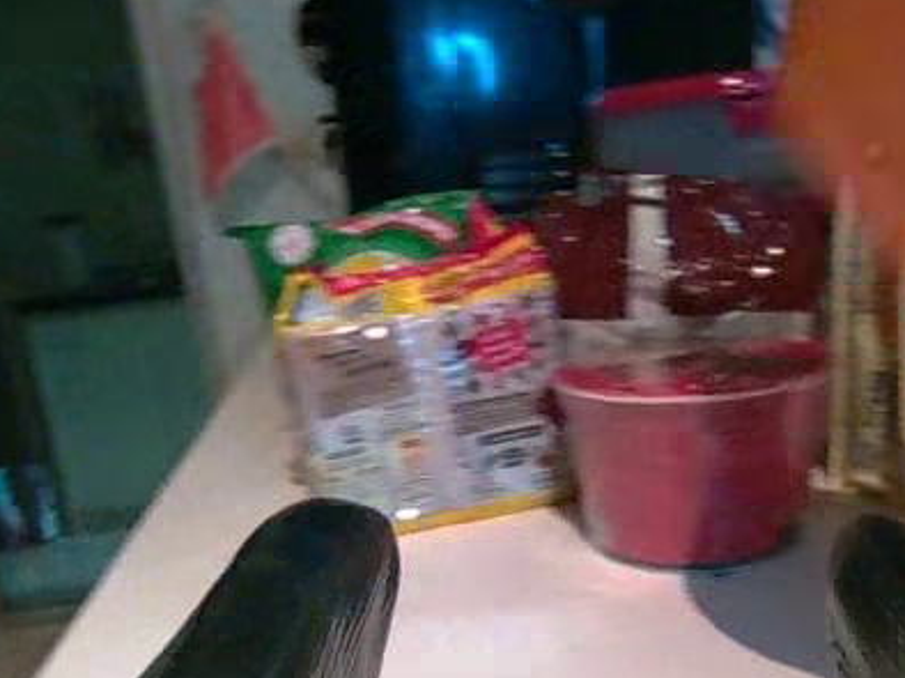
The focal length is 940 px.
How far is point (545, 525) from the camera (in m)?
0.476
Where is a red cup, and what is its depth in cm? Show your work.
Pixel: (697, 444)
Edge pixels: (575, 472), (821, 444)
Apparent span = sqrt((821 - 575)**2 + (472 - 444)**2) = 248 px
Actual span ~ 10.8 cm
Depth = focal length * actual span / apparent span = 940 * 10.8 / 248 = 40.9 cm
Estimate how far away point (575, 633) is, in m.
0.363
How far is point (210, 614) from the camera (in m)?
0.075
